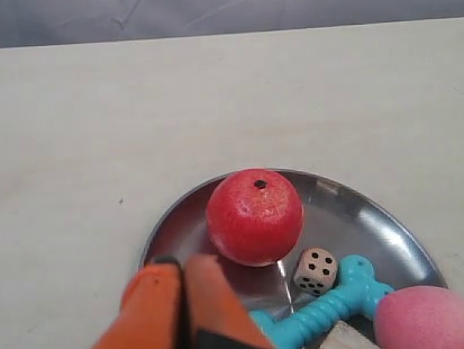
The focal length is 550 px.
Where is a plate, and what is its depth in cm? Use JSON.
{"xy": [382, 218], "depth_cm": 51.6}
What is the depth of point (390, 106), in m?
0.66
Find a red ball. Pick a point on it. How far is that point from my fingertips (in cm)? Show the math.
Where the fingertips would meet: at (186, 296), depth ≈ 12.0 cm
Red ball: at (256, 216), depth ≈ 44.3 cm
Ahead = object depth − fingertip depth = 44.3 − 12.0 = 32.3 cm
Right of the fingertips ≈ 6.1 cm
Down from the fingertips ≈ 2.3 cm
Total distance = √(ahead² + right² + down²) = √(32.3² + 6.1² + 2.3²) = 33.0 cm
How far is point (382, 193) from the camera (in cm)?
56.5
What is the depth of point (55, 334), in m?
0.44
